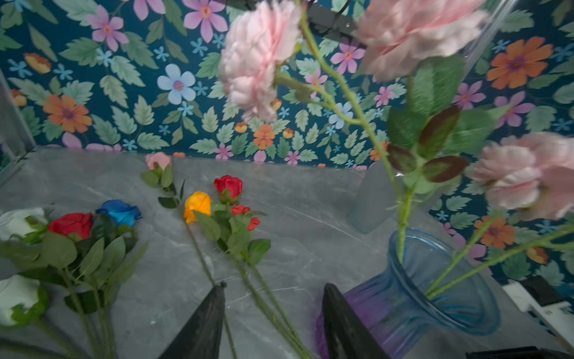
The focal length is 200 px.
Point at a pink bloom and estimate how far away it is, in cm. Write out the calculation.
Position in the image: (106, 26)
Edge pixels: (99, 42), (115, 16)
Span in pixels = √((115 - 99)² + (42 - 16)²) = 31 px
Real span ≈ 6.0 cm
Depth = focal length × real span / span in pixels = 200 × 6.0 / 31 = 38.7 cm
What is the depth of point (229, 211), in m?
0.399
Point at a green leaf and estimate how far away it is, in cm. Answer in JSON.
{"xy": [58, 248], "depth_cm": 29.2}
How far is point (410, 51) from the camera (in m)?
0.129
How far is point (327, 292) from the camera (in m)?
0.086
